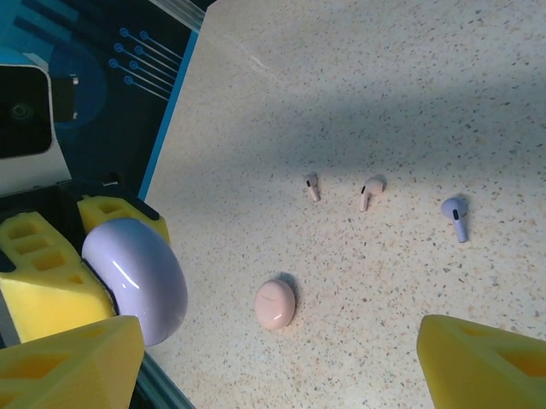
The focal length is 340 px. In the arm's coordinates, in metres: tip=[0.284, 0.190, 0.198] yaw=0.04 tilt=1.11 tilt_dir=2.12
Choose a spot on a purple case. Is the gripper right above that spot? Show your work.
Purple case: pixel (136, 277)
Spot straight below the gripper: (483, 348)
Offset right in the picture ≈ -0.038 m
Offset up in the picture ≈ 0.018 m
Picture right, in the arm's axes = (cos(yaw), sin(yaw)) = (cos(0.04), sin(0.04)) = (0.999, 0.040)
Picture up, in the arm's axes = (-sin(yaw), cos(yaw)) = (-0.040, 0.999)
Move = offset right * picture right + offset up * picture up = -0.038 * (0.999, 0.040) + 0.018 * (-0.040, 0.999) = (-0.039, 0.016) m
Target = tip + move = (0.284, 0.190) + (-0.039, 0.016) = (0.245, 0.206) m
Distance to move = sqrt((-0.039)^2 + 0.016^2) = 0.042 m
Lined up (within 0.02 m)? 0.042 >= 0.02, so no
